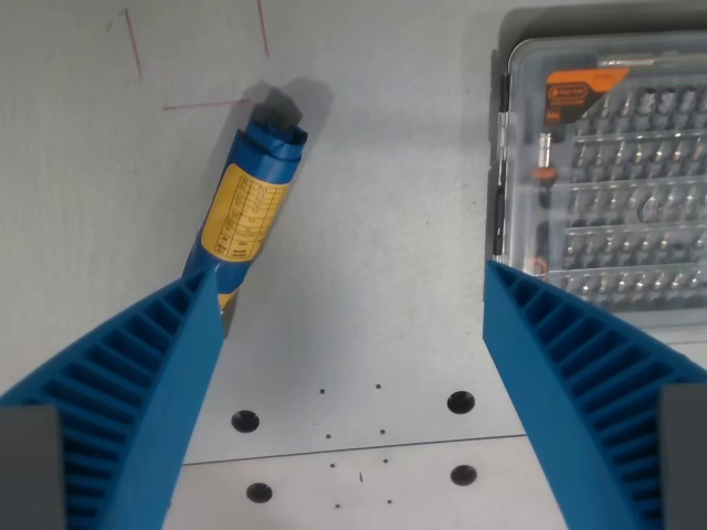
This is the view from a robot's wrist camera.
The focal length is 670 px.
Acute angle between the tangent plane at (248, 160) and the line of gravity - 53°
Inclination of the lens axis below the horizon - 64°
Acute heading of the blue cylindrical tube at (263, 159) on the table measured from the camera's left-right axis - 65°
